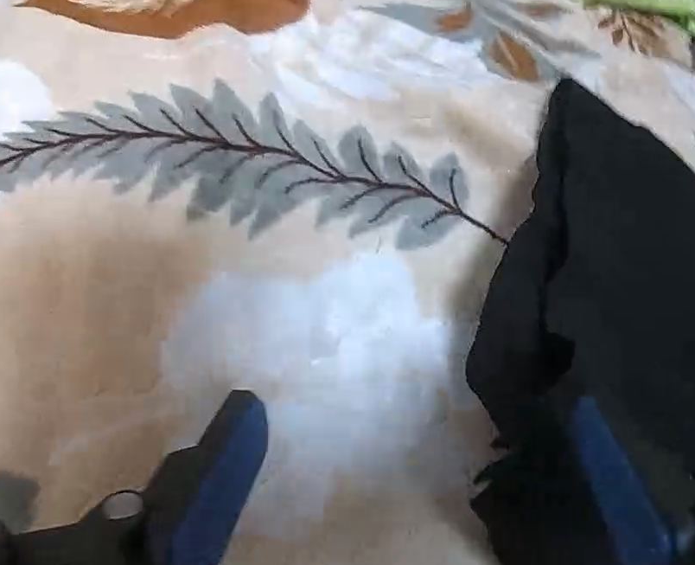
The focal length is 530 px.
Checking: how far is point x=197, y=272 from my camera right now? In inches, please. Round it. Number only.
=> 7
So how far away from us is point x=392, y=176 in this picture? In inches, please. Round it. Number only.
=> 8
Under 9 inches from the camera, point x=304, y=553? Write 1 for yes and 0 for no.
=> 1
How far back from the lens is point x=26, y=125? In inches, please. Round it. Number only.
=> 7
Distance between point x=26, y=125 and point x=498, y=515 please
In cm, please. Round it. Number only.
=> 23
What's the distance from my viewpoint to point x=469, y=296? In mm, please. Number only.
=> 189
